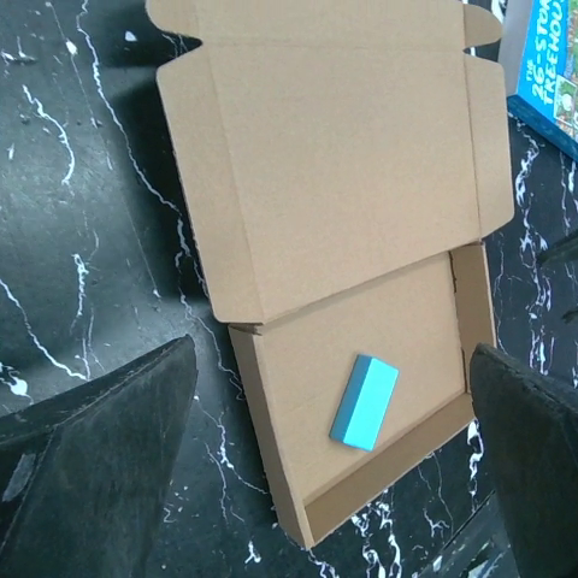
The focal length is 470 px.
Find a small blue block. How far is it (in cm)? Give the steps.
Position in the image: (364, 403)
Opposite edges: (350, 444), (379, 360)
Size in pixels = sqrt((379 - 350)**2 + (444 - 360)**2) = 89 px
True size ~ 5.7 cm
Distance = focal length * true size / size in pixels = 470 * 5.7 / 89 = 30.1 cm
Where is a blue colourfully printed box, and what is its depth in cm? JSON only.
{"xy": [565, 59], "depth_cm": 42.7}
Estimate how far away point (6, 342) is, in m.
0.192
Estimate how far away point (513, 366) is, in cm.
11.5
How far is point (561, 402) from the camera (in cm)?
9.2
